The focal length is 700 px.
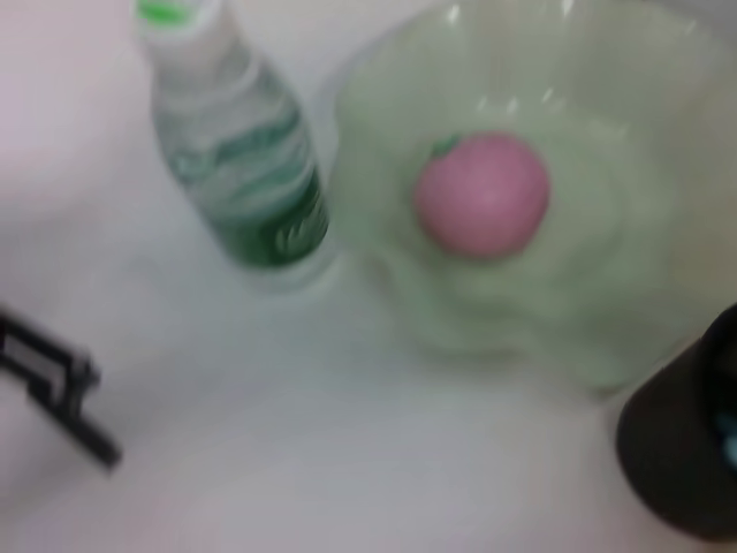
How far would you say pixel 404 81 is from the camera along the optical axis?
1.193ft

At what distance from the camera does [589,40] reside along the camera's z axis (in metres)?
0.371

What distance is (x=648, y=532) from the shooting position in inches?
12.14

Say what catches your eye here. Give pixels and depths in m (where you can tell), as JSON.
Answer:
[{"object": "bottle", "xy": [236, 173], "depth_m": 0.265}, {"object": "holder", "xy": [685, 451]}]

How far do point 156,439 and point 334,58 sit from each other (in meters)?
0.243

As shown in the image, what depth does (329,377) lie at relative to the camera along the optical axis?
1.132 feet

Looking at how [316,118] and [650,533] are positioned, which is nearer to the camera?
[650,533]

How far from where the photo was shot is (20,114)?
0.423 metres

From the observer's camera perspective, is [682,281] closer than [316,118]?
Yes

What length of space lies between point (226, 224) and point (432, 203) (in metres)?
0.098

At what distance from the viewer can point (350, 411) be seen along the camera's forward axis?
0.338 meters

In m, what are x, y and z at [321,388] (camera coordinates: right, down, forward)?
(-0.027, 0.055, 0.343)

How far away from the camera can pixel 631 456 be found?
293mm

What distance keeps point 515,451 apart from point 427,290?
0.287 ft

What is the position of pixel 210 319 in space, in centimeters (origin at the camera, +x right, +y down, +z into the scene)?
(-8.6, 2.2, 36.1)

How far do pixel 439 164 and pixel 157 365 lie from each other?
173 millimetres

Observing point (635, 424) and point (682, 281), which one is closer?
point (635, 424)

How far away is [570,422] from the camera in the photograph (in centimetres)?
33.0
